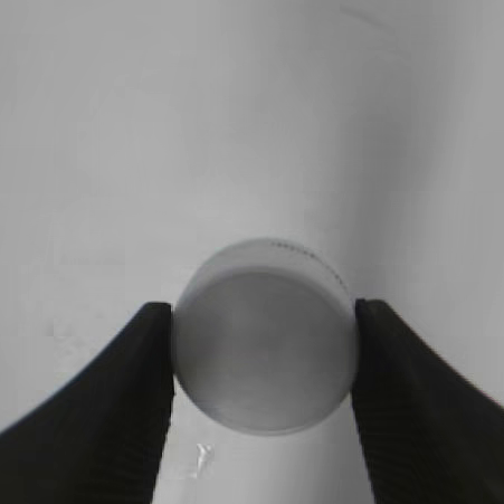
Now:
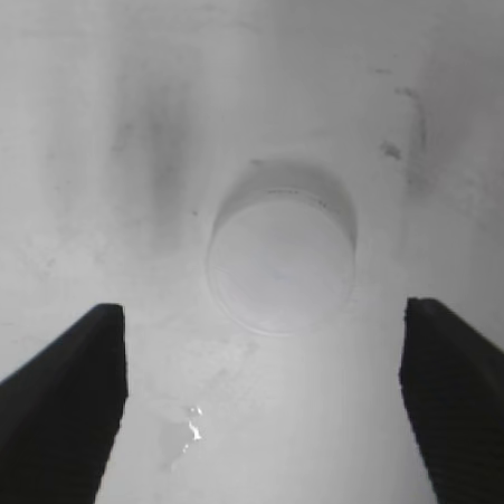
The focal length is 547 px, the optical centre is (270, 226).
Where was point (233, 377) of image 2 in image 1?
[259, 441]
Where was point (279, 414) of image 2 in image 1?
[279, 465]
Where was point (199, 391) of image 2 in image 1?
[240, 447]
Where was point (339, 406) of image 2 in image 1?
[310, 463]
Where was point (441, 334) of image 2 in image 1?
on the gripper
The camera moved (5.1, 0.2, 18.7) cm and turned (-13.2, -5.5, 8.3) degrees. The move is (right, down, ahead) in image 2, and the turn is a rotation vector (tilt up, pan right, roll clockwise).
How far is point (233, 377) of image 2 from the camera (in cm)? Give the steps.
Same point in image 1: (259, 441)
Lens distortion: small
Without the rotation = (259, 441) rotated by (13.2, 5.5, -8.3) degrees = (331, 302)
Shift in x = 331 - 233 = 98 px
Pixels from centre = 331 - 270 = 61 px
Depth = (focal length * move right - pixels from centre * move ahead) / shift = (547 * 5.1 - 61 * 18.7) / 98 = (2789.7 - 1140.7) / 98 = 1649 / 98 = 16.8 cm
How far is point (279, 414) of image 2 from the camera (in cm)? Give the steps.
Same point in image 1: (279, 465)
Lens distortion: small
Without the rotation = (279, 465) rotated by (13.2, 5.5, -8.3) degrees = (353, 321)
Shift in y = 321 - 414 = -93 px
Pixels from centre = 321 - 226 = 95 px
Depth = (focal length * move down - pixels from centre * move ahead) / shift = (547 * 0.2 - 95 * 18.7) / (-93) = (109.4 - 1776.5) / (-93) = -1667.1 / (-93) = 17.9 cm
